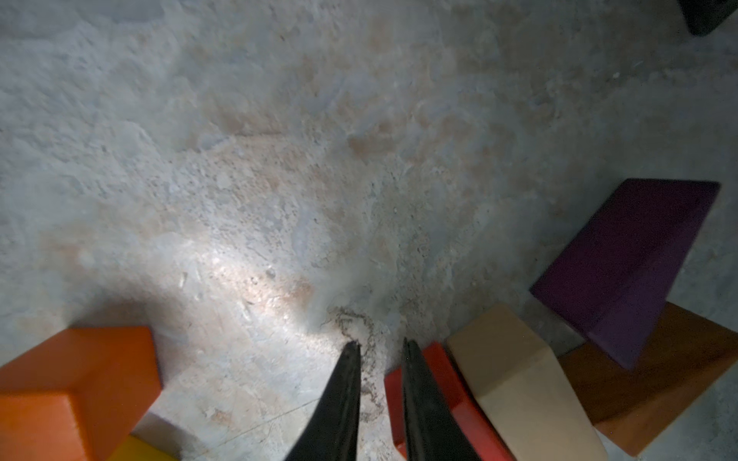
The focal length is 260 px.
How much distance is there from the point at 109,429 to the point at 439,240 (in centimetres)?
12.1

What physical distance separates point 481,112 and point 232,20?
0.087m

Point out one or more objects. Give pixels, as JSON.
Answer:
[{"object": "red block", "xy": [459, 395]}]

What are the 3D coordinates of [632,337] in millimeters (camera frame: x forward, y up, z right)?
(87, -34, 86)

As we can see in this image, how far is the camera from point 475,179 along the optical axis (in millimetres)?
100

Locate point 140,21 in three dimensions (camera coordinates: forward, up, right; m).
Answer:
(0.077, 0.057, -0.070)

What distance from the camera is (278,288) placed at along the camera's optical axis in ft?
0.320

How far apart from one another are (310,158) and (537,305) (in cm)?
11.1

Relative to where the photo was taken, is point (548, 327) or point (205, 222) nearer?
point (205, 222)

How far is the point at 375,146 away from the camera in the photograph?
0.093 meters

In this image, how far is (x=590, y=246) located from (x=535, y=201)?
2.6cm

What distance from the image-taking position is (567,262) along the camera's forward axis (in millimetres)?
105

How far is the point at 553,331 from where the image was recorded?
11.8 cm

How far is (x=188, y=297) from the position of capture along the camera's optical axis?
0.093 meters

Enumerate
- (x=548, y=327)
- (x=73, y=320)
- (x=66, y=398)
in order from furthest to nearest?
(x=548, y=327)
(x=73, y=320)
(x=66, y=398)

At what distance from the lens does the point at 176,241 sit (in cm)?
8.9

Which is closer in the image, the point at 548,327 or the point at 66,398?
the point at 66,398

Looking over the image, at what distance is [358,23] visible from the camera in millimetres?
85
